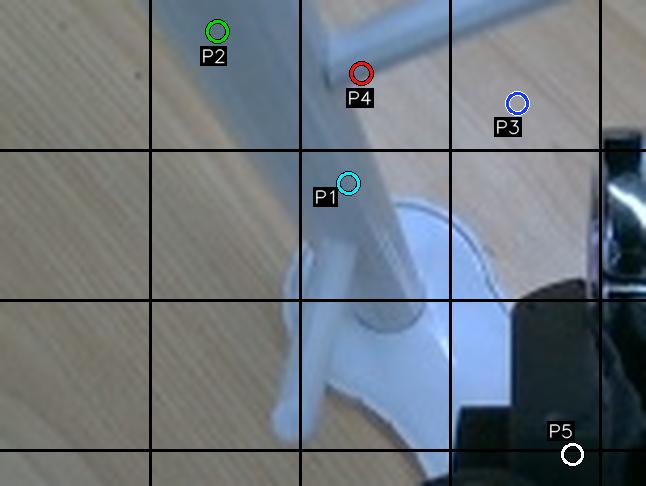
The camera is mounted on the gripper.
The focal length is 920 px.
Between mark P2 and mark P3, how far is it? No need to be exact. Roughly 7 inches.
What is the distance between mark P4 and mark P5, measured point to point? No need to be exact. Roughly 3 inches.
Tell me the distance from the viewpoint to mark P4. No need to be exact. Roughly 5 inches.
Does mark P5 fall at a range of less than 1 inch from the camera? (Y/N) N.
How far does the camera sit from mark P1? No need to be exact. Roughly 7 inches.
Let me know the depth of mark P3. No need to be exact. Roughly 11 inches.
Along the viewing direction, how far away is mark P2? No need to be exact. Roughly 5 inches.
